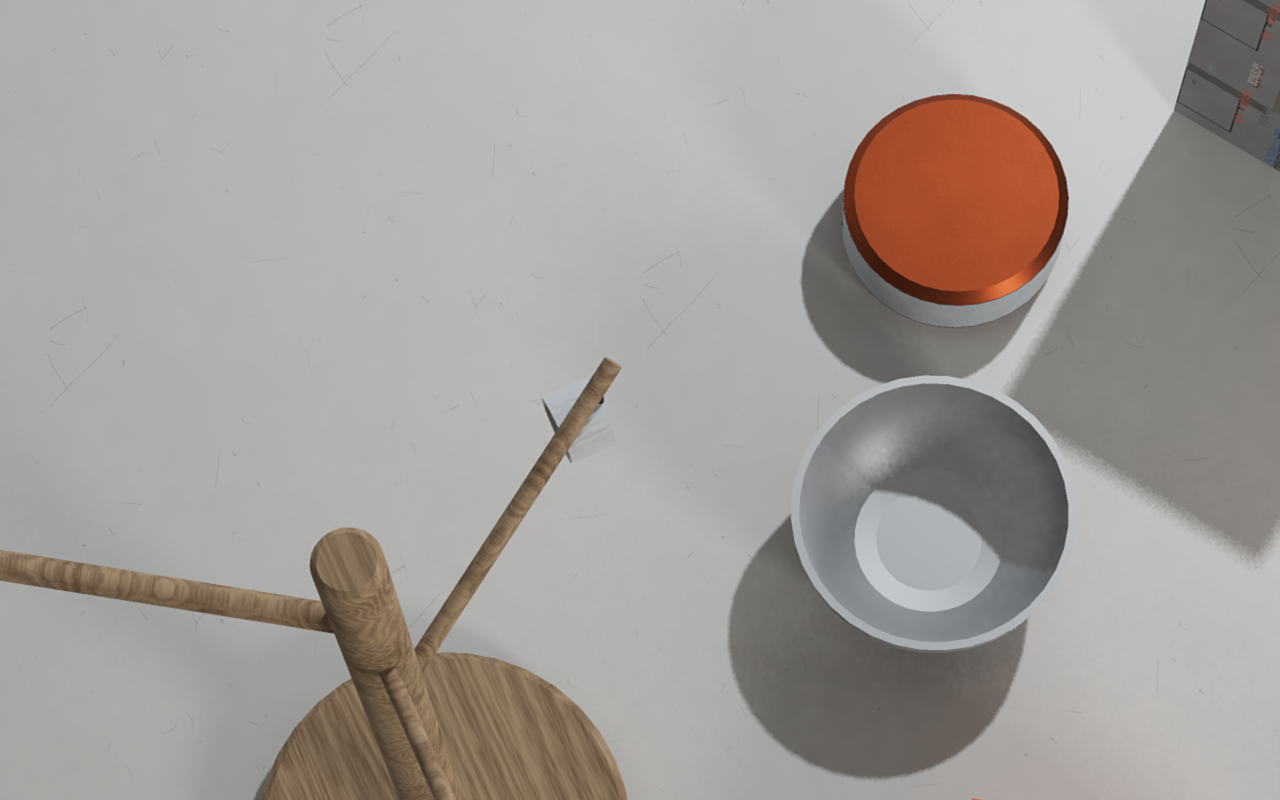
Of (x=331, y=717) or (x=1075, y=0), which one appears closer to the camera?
(x=331, y=717)

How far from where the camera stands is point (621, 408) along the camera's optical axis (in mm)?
1506

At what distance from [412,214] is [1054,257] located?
248 mm

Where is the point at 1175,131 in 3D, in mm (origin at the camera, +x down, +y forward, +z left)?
(-104, 1535, -207)

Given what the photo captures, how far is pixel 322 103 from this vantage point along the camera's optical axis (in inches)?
60.88

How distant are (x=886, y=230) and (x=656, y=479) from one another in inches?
5.03

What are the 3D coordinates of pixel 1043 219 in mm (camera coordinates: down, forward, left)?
(-68, 1488, -152)

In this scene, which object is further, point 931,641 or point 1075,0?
point 1075,0

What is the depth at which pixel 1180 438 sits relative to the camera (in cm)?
149.8

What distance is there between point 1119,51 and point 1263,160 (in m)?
0.07

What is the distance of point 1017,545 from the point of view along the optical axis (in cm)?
147.7

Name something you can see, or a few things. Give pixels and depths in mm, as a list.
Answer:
- can (954,210): 1490 mm
- bowl (933,513): 1487 mm

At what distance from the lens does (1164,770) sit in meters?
1.46

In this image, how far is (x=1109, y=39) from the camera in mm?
1547

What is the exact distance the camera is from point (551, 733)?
4.773 feet

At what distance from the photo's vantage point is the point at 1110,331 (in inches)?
59.50

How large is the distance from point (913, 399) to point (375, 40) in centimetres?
26.2
